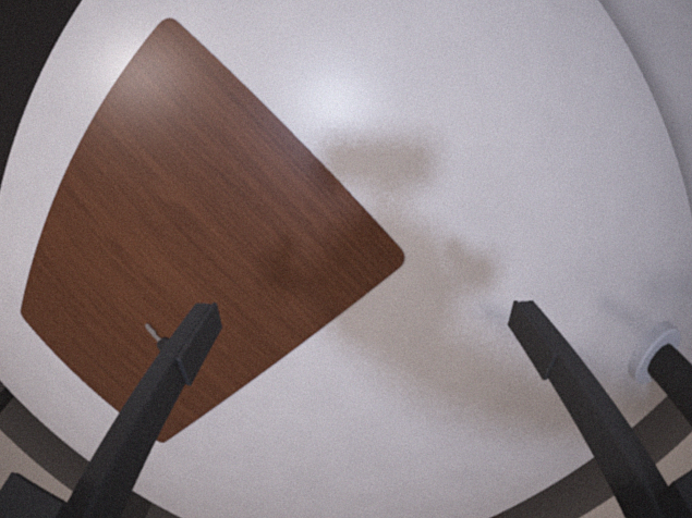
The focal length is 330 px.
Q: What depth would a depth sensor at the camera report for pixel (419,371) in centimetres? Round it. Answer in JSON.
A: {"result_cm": 29}
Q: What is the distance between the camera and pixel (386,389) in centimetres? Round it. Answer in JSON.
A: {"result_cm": 30}
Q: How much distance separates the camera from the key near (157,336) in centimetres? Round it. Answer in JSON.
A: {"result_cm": 28}
